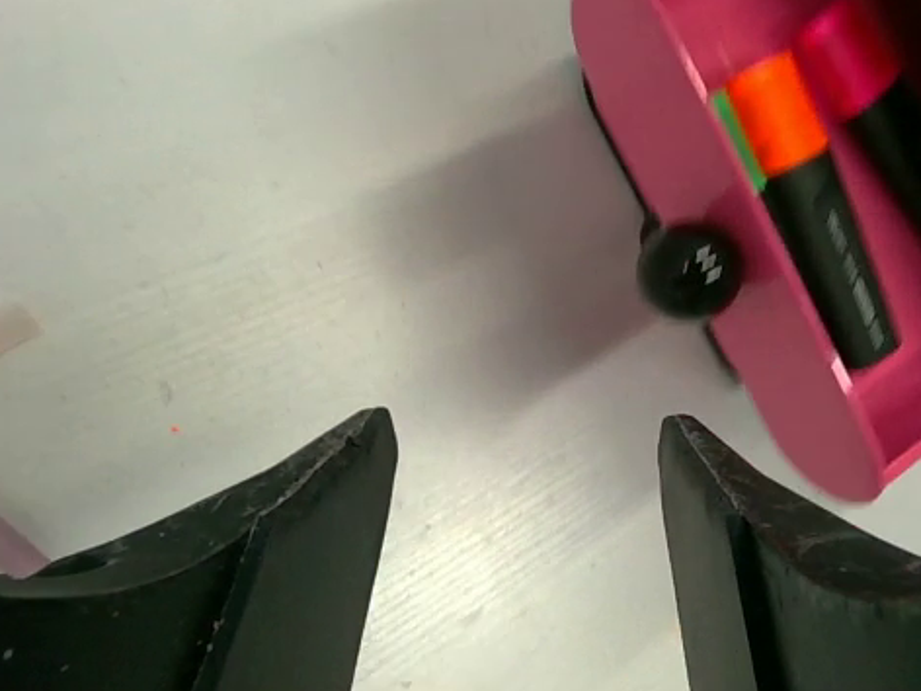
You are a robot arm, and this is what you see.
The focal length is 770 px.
How far is the orange cap located at (775, 112) from my fingertips? Measure in centimetres. No need to be exact. Return JSON. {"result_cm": 15}
How far apart are the fingertips and the pink cap located at (845, 55)? Measure in centimetres. No need to be exact. Return JSON. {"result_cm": 18}
